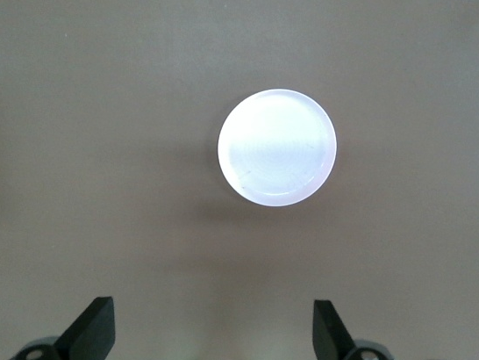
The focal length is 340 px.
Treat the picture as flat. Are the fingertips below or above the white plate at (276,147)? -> below
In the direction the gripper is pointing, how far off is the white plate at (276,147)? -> 39.3 cm
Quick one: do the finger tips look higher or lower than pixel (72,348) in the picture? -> higher
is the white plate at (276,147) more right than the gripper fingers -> yep
